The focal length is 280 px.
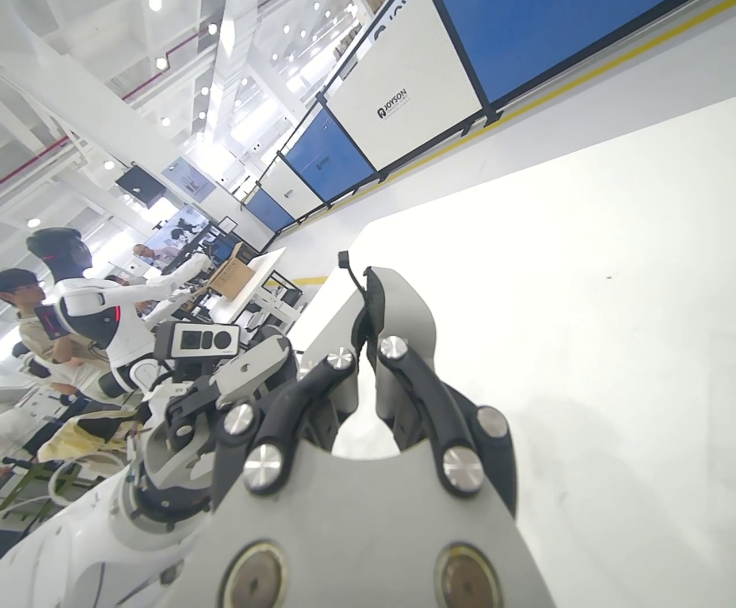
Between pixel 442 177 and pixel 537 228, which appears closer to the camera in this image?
pixel 537 228

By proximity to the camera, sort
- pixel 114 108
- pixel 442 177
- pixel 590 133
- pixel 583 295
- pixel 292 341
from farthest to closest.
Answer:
1. pixel 114 108
2. pixel 442 177
3. pixel 590 133
4. pixel 292 341
5. pixel 583 295

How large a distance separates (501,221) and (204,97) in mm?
5919

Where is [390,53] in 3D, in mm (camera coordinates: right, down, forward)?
(148, -1891, 2065)

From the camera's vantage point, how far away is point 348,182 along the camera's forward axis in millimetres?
3529

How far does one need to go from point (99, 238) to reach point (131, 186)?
1.09m

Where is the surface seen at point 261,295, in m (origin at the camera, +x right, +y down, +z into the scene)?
(-0.643, 0.030, 1.513)

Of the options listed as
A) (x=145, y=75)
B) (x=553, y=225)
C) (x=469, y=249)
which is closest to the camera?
(x=553, y=225)

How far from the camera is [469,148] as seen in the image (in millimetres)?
2066

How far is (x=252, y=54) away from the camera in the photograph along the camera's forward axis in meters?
4.00

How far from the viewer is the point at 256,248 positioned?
16.182 ft

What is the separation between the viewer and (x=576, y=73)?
5.469 feet

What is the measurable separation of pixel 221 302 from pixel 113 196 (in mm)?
3790

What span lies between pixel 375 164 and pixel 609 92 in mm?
2135

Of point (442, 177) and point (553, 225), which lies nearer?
point (553, 225)

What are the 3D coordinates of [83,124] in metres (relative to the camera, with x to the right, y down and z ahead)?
(-3.268, -1.867, 2.849)

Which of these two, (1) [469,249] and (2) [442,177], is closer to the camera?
(1) [469,249]

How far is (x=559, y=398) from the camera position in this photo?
201 millimetres

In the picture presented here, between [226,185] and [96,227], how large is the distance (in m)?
2.06

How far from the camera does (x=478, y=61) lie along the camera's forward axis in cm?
184.5

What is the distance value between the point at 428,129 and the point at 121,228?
472.5 centimetres

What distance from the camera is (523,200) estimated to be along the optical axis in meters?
0.36

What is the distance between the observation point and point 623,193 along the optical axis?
0.880ft
